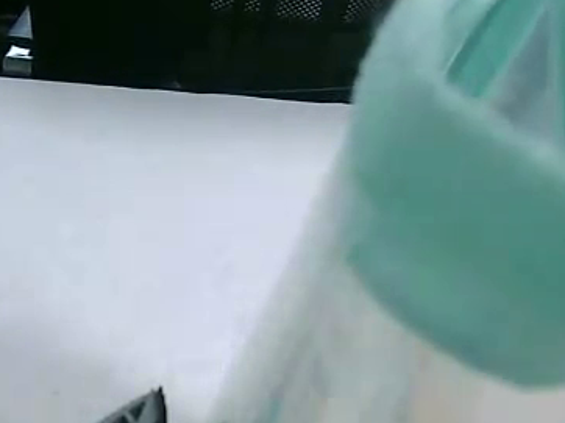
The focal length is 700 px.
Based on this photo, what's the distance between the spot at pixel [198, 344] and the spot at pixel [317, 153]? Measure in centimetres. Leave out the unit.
17.9
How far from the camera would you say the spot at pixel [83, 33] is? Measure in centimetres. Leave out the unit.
60.4
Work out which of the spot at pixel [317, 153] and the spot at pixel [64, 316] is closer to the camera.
spot at pixel [64, 316]
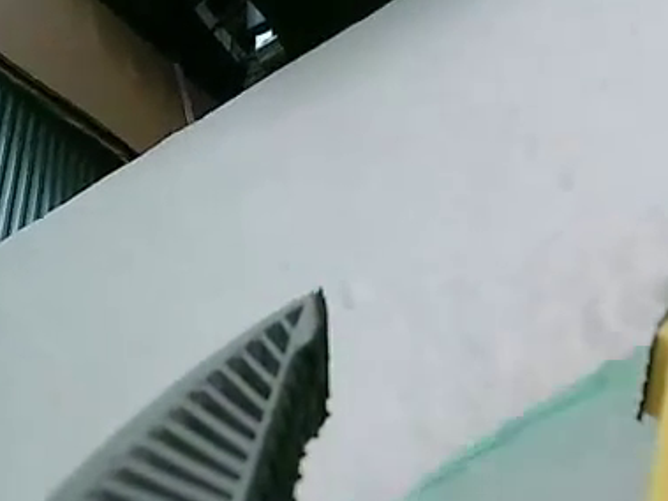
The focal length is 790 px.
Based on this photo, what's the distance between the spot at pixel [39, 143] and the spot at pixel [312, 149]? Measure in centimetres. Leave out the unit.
67.9
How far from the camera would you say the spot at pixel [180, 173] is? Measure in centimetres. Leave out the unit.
53.9
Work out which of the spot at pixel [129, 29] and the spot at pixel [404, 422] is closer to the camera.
spot at pixel [404, 422]
